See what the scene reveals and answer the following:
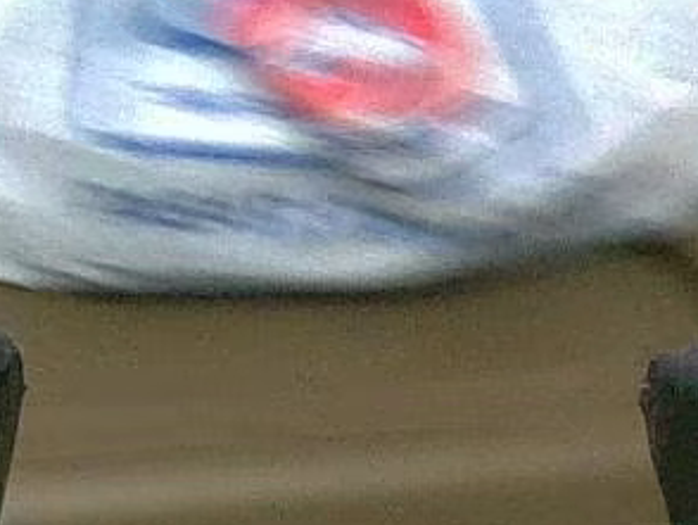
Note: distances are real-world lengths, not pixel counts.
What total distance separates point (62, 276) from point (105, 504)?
12.2 centimetres

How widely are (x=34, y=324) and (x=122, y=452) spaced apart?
3.09 inches

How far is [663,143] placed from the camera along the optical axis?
13.38 inches

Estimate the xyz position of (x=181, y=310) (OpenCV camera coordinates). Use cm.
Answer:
(-6.1, 1.7, 34.3)

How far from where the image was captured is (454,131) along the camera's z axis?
31.1 cm

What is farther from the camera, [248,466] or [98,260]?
[98,260]

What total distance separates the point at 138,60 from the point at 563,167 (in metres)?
0.140

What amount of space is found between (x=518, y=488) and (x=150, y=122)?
0.524 ft

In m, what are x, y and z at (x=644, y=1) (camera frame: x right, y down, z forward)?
(0.097, -0.086, 0.336)

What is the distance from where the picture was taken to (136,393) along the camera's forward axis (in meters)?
0.293

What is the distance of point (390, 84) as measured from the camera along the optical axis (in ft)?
1.025

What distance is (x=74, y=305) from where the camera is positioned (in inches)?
13.26

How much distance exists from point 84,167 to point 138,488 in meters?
0.121

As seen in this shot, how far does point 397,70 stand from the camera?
311 mm

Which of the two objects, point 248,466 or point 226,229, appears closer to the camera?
point 248,466

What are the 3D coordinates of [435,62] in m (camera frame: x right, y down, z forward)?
(0.026, -0.062, 0.310)

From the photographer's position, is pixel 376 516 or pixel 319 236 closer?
pixel 376 516

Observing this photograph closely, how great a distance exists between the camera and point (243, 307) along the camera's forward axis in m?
0.348

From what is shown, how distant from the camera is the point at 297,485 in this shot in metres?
0.258

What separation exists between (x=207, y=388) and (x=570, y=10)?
16.6 cm

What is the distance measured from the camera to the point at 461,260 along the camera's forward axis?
0.342 m
